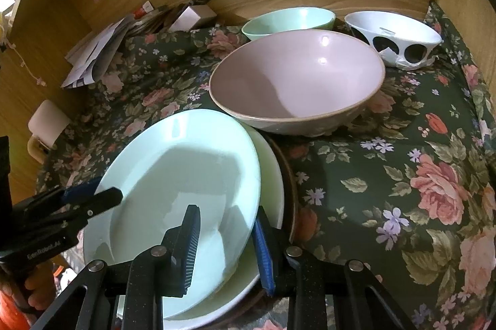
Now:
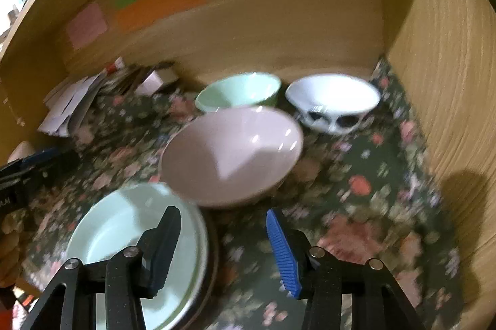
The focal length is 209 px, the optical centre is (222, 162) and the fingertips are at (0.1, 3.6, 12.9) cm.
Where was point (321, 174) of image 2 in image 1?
[395, 108]
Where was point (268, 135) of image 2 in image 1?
[337, 58]
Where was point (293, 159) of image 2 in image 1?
[374, 82]
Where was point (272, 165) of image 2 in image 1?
[347, 89]
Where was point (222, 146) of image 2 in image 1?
[282, 70]
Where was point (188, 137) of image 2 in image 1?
[240, 59]
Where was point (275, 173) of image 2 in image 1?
[352, 98]
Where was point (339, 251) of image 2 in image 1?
[433, 194]
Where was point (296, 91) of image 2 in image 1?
[356, 20]
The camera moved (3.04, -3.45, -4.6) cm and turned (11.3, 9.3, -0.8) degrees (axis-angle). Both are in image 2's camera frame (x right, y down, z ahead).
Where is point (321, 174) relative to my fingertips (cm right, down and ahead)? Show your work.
Match in image 1: (395, 108)
Lens distortion: too large to triangulate
Depth by eye ≈ 22.6 cm
Right of the camera ≈ 11.6 cm
Down from the camera ≈ 1.5 cm
Offset = (right, down, depth) − fingertips = (11.6, 1.5, 22.6) − (0.1, 3.6, 12.9) = (11.5, -2.1, 9.7) cm
Between the fingers? no
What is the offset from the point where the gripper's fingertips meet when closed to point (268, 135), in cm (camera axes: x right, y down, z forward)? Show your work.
Match in image 1: (337, 58)
Lens distortion: too large to triangulate
Depth by eye ≈ 25.4 cm
Right of the camera ≈ 5.8 cm
Down from the camera ≈ -3.4 cm
Offset = (right, down, depth) − fingertips = (5.8, -3.4, 25.4) − (0.1, 3.6, 12.9) = (5.7, -7.0, 12.5) cm
Between the fingers? no
